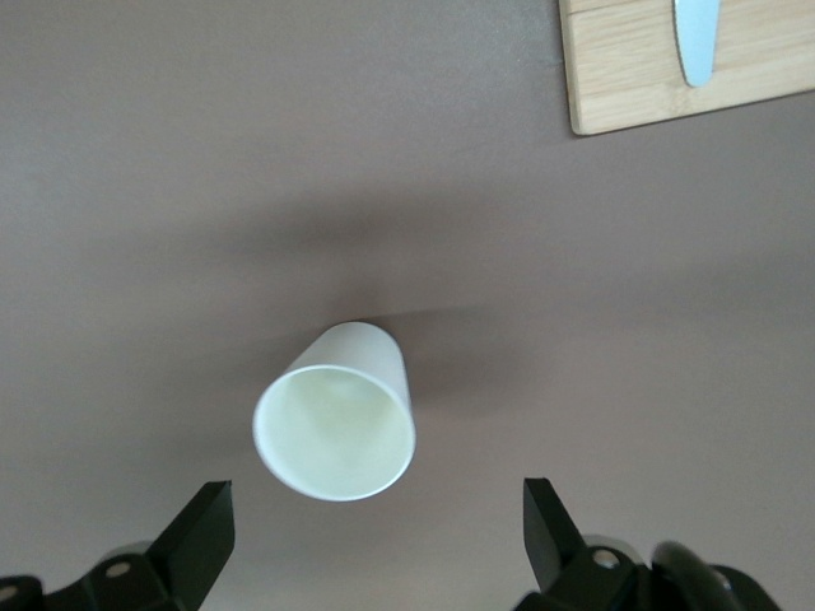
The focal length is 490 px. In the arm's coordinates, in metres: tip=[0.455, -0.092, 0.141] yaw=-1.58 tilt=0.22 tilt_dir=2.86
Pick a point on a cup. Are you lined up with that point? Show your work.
Cup: pixel (312, 439)
Going straight down, the gripper lands at: (394, 385)
Offset right in the image ~ -0.046 m
Offset up in the image ~ -0.041 m
Image right, in the arm's axes = (cos(yaw), sin(yaw)) = (cos(-1.58), sin(-1.58)) = (-0.009, -1.000)
Image up, in the arm's axes = (-sin(yaw), cos(yaw)) = (1.000, -0.009)
Move = offset right * image right + offset up * image up = -0.046 * (-0.009, -1.000) + (-0.041) * (1.000, -0.009) = (-0.041, 0.046) m
New position = tip + move = (0.455, -0.092) + (-0.041, 0.046) = (0.414, -0.046) m
Distance to move = sqrt((-0.041)**2 + 0.046**2) = 0.062 m
Lined up (within 0.02 m)? 0.062 >= 0.02, so no
